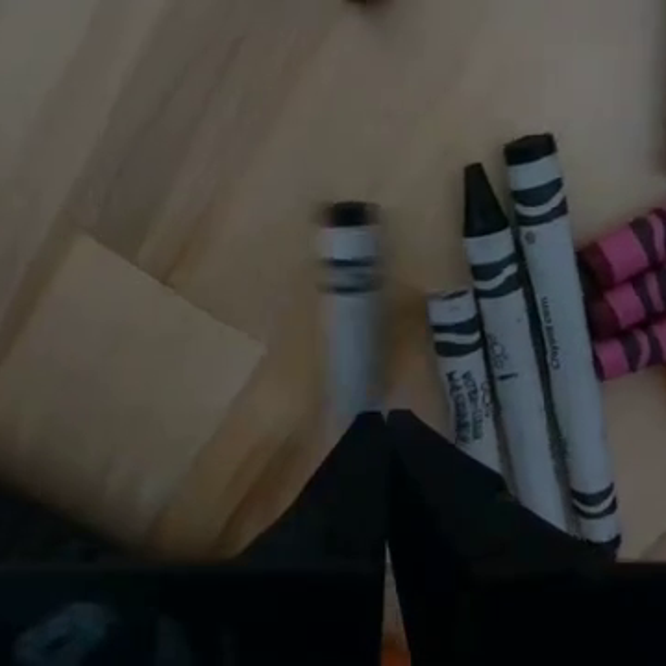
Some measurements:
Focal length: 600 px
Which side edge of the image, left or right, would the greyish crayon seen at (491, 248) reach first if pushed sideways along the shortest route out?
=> right
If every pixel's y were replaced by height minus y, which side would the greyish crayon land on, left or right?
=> right
